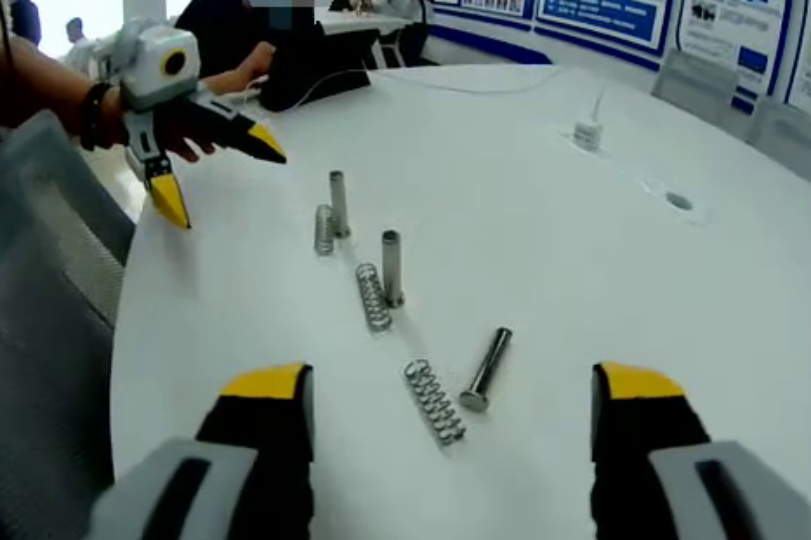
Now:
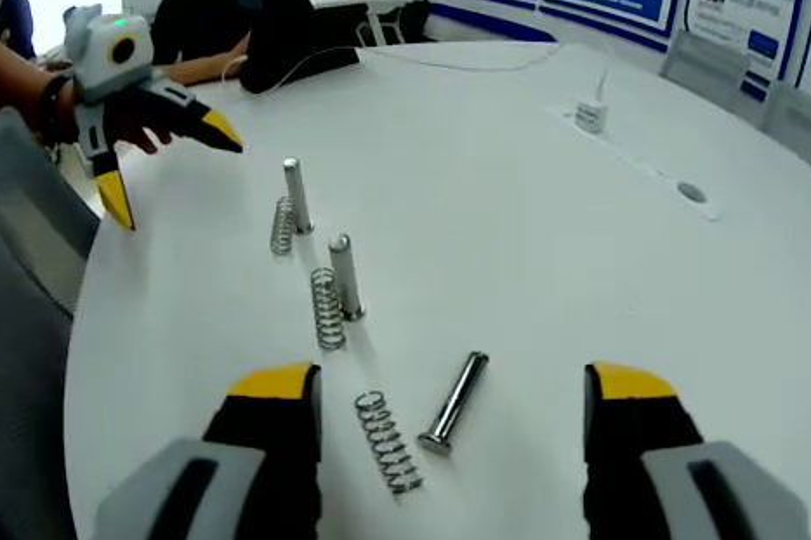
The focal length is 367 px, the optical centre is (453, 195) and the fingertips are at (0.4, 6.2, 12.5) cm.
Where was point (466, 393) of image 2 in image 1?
[496, 360]
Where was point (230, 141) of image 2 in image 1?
[274, 153]
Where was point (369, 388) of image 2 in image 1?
[415, 357]
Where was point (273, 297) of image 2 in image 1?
[317, 293]
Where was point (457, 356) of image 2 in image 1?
[486, 332]
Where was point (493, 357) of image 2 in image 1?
[514, 334]
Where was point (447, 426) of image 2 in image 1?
[483, 383]
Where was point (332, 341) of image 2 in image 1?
[380, 323]
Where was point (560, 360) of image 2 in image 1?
[571, 354]
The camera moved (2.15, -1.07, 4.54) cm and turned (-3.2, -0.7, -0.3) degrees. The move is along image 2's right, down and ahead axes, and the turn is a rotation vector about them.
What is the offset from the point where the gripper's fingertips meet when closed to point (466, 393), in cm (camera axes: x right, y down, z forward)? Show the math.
Match in image 1: (496, 360)
Lens distortion: too large to triangulate
Estimated depth ≈ 16.0 cm
Right of the camera ≈ 0.6 cm
Down from the camera ≈ 9.6 cm
Offset = (right, down, depth) - fingertips = (0.6, 9.6, 16.0) - (0.4, 6.2, 12.5) = (0.2, 3.4, 3.5) cm
Would closing now pinch that exact spot? no
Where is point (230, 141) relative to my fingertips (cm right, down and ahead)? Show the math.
Match in image 1: (274, 153)
Lens distortion: too large to triangulate
Estimated depth ≈ 23.9 cm
Right of the camera ≈ -16.9 cm
Down from the camera ≈ -4.1 cm
Offset = (right, down, depth) - fingertips = (-16.9, -4.1, 23.9) - (0.4, 6.2, 12.5) = (-17.3, -10.3, 11.4) cm
Would closing now pinch that exact spot? no
